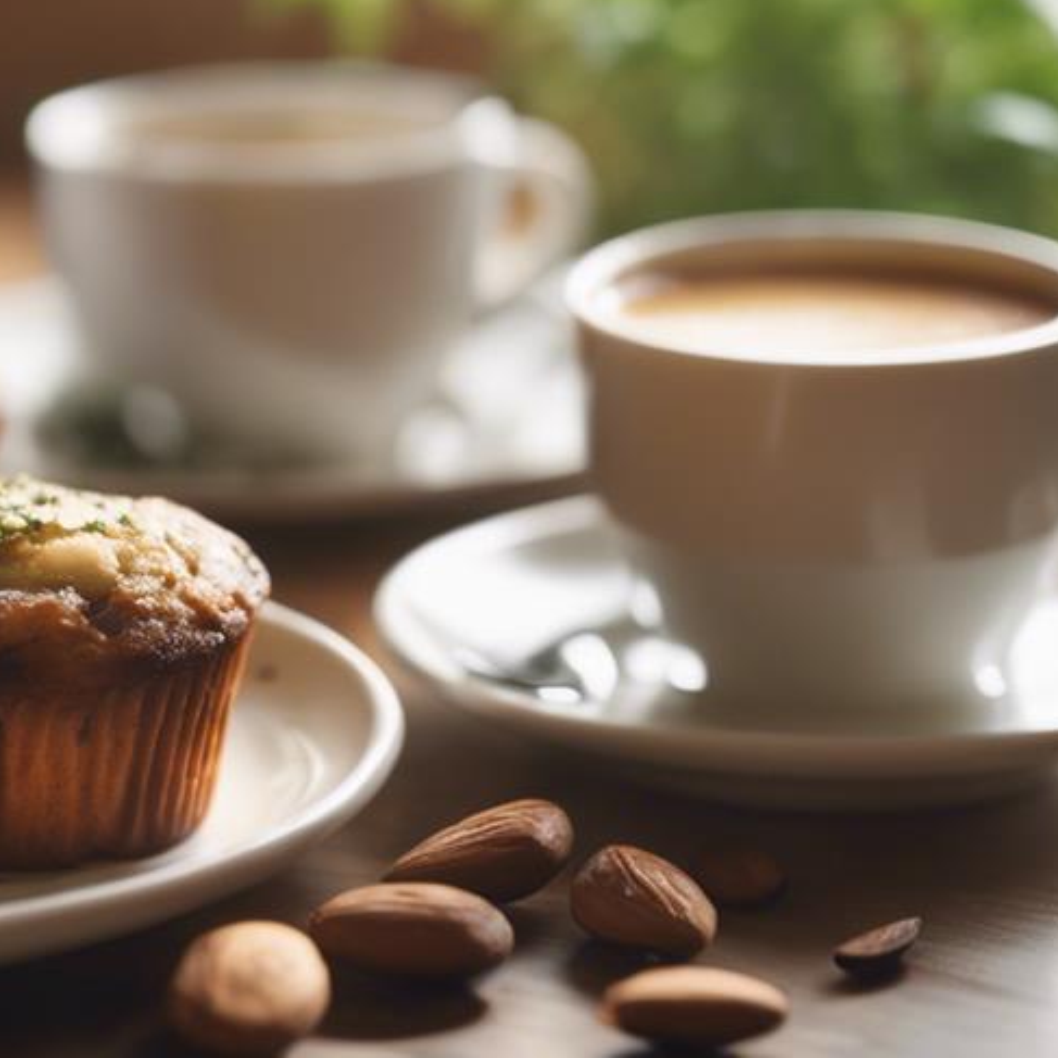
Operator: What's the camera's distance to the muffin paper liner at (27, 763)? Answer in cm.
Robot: 55.3 centimetres
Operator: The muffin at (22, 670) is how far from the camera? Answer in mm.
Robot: 550 millimetres
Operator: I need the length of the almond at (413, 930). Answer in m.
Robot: 0.028 metres
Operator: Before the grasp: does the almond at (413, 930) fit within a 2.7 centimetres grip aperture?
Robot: yes
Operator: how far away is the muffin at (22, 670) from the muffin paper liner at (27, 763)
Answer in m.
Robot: 0.014 metres
